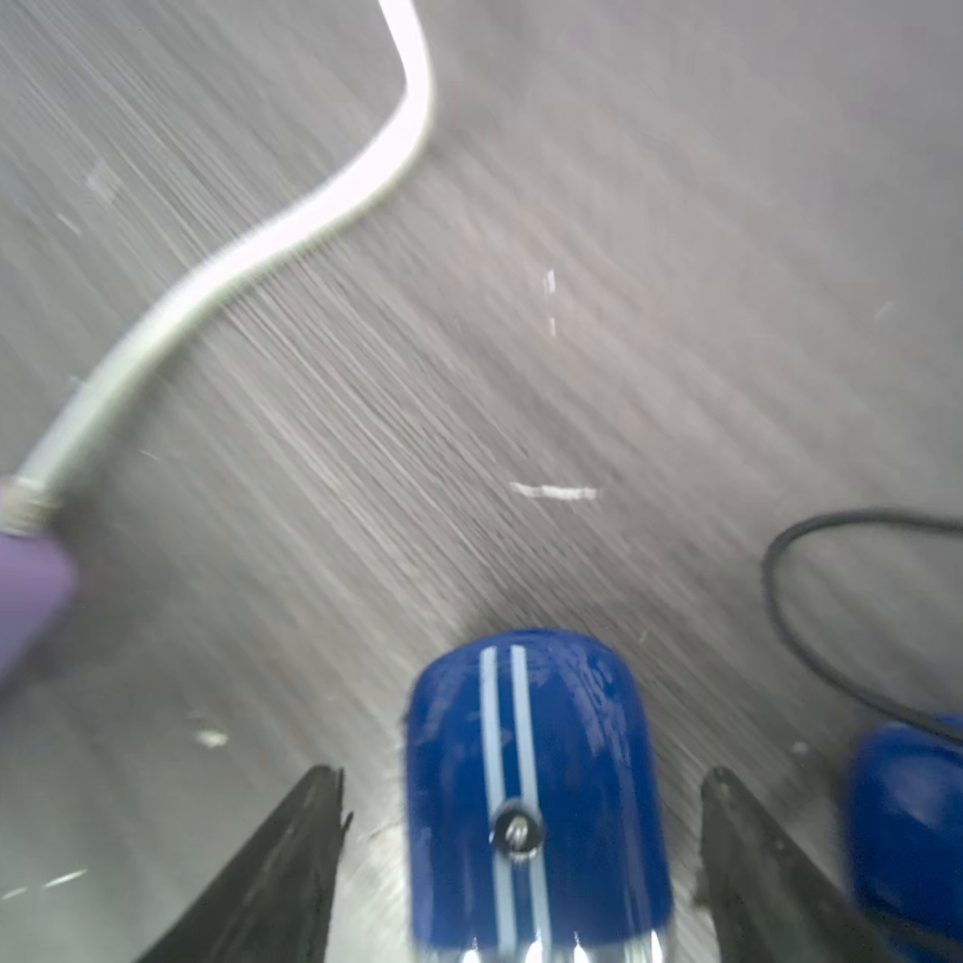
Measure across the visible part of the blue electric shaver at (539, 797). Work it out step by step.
True size ≈ 5.3 cm
Edges: (405, 802), (659, 794)
Apparent size = sqrt((659 - 405)^2 + (802 - 794)^2) = 254 px
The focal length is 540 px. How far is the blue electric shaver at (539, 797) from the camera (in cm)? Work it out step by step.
Distance = focal length * true size / apparent size = 540 * 5.3 / 254 = 11.3 cm
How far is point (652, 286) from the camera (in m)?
0.155
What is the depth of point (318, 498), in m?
0.161
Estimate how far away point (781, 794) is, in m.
0.131
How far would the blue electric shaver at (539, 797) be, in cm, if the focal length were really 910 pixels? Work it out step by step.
Distance = focal length * true size / apparent size = 910 * 5.3 / 254 = 19.0 cm
